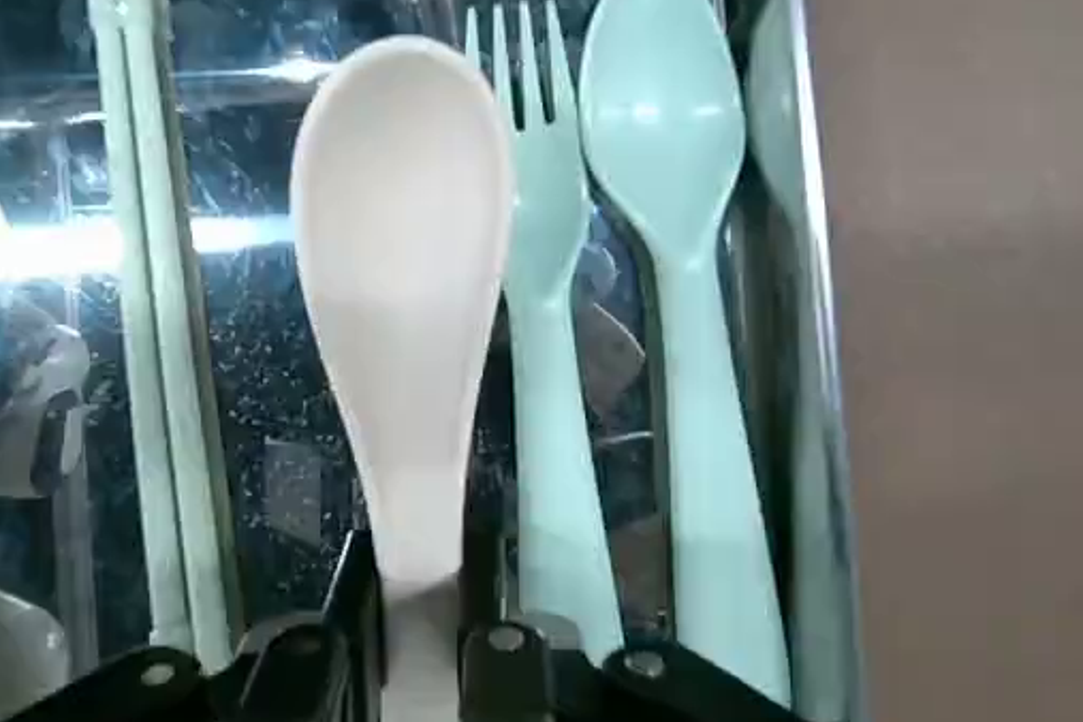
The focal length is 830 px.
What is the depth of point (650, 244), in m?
0.17
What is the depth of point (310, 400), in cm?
17.8
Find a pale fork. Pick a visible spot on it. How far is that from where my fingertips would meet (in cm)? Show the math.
Where the fingertips would meet: at (431, 566), depth: about 15.6 cm
Pale fork: at (539, 317), depth: about 17.0 cm
Ahead = object depth - fingertip depth = 17.0 - 15.6 = 1.4 cm
Right of the fingertips: about 2.1 cm
Down from the fingertips: about -4.6 cm
Total distance = sqrt(ahead^2 + right^2 + down^2) = sqrt(1.4^2 + 2.1^2 + (-4.6)^2) = 5.2 cm
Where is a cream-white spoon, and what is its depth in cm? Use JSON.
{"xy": [404, 276], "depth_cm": 14.0}
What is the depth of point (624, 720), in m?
0.10
